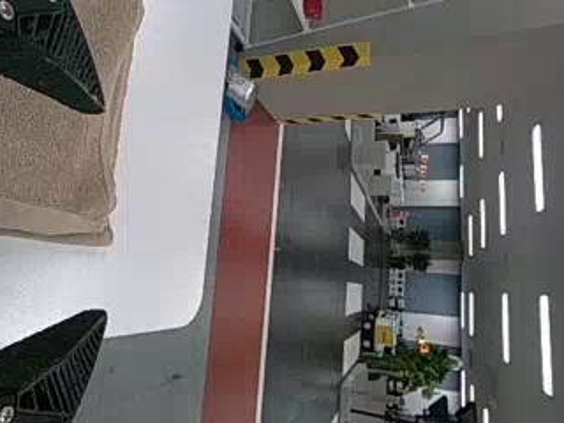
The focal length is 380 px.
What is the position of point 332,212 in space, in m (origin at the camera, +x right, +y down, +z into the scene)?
(0.672, 0.010, 5.275)

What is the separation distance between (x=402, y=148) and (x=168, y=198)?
10.824 m

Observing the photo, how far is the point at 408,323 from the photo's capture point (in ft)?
46.412

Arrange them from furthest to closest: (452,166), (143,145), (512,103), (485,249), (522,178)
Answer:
(452,166)
(485,249)
(522,178)
(512,103)
(143,145)

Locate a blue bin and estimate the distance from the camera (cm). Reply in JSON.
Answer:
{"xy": [235, 108], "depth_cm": 219.5}

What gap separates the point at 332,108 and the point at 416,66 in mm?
695

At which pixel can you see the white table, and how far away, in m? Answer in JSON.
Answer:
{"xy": [166, 159], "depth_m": 0.390}

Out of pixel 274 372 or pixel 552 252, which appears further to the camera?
pixel 552 252

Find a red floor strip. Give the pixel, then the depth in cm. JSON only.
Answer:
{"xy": [242, 219], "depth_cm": 247.8}

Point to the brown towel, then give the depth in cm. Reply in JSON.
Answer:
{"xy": [11, 140], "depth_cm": 22.9}

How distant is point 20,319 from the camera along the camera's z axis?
0.240 meters

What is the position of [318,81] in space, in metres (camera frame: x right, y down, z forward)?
(0.221, -0.809, 2.398)

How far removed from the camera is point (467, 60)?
2.102 metres

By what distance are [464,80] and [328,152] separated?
2808 mm

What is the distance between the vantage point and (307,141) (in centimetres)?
400.2

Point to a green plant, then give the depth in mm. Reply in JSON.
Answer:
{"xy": [418, 372], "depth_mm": 7789}

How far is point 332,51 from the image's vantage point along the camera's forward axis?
216.7 cm

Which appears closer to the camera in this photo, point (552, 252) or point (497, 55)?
point (497, 55)

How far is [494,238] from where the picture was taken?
28.187 ft

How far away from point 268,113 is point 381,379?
296.82 inches

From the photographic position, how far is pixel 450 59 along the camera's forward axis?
209.7 cm

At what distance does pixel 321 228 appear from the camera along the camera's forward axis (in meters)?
4.675
